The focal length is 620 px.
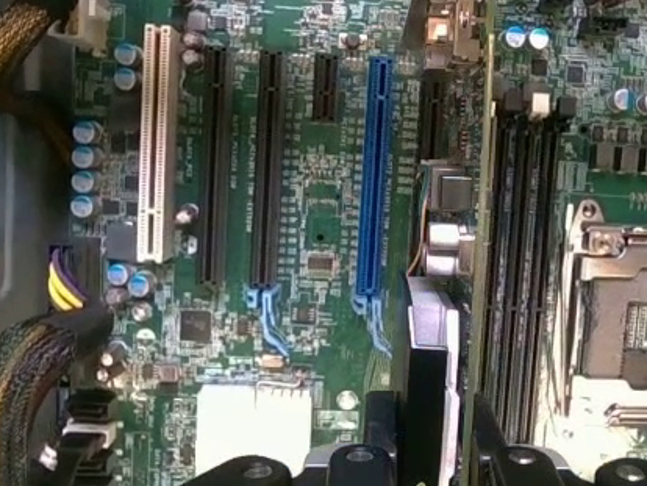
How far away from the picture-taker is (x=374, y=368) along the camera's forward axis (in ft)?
0.817

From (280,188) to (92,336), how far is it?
86 mm

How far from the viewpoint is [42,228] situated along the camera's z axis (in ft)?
0.773

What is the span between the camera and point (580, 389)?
0.246 metres

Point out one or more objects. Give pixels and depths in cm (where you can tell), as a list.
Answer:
- motherboard (307, 153): 23.9 cm
- cable bundles (16, 421)

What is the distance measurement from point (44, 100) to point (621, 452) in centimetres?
26.2

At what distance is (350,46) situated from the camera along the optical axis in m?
0.231

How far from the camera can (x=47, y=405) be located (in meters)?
0.239

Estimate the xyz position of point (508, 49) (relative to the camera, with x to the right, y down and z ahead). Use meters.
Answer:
(0.072, -0.075, 0.230)

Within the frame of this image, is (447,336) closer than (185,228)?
Yes

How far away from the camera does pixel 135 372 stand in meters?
0.251

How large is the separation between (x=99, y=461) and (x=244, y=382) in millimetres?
62

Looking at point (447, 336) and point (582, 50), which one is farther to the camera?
point (582, 50)

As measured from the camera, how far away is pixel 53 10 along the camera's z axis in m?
0.178

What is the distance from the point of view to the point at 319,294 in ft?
0.807

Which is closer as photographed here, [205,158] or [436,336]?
[436,336]

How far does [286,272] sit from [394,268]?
0.042 meters

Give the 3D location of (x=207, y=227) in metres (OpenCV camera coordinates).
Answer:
(-0.043, -0.006, 0.239)
